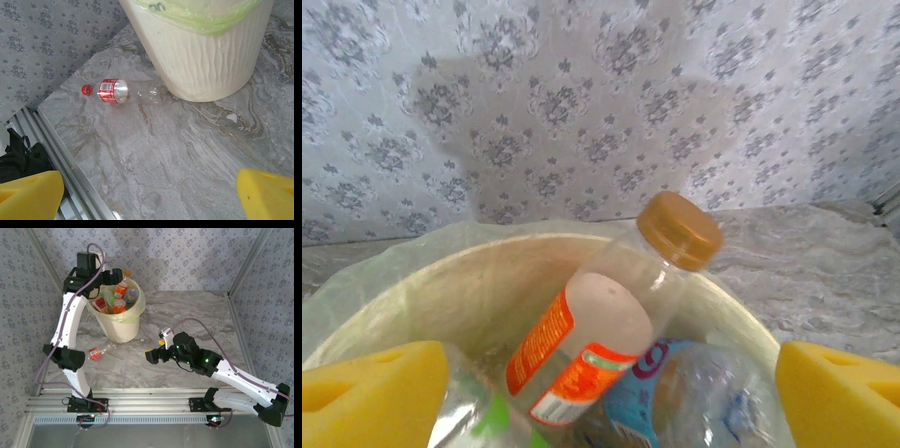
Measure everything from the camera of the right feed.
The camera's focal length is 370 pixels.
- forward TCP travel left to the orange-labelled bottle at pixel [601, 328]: 0.075 metres.
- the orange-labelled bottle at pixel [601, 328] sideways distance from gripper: Left: 0.004 metres.
